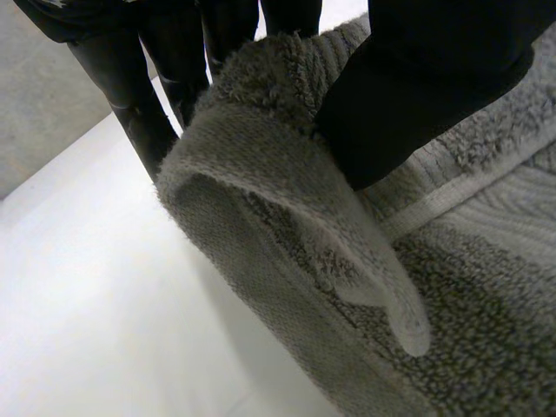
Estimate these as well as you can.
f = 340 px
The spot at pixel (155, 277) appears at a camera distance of 21.6 centimetres.
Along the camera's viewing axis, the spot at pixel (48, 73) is 49.2 centimetres out.
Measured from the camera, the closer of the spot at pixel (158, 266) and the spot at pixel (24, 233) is the spot at pixel (158, 266).
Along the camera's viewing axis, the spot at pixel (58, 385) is 19.5 centimetres out.
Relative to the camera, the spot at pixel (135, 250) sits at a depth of 24.7 centimetres.
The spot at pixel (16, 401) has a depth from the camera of 20.3 centimetres.
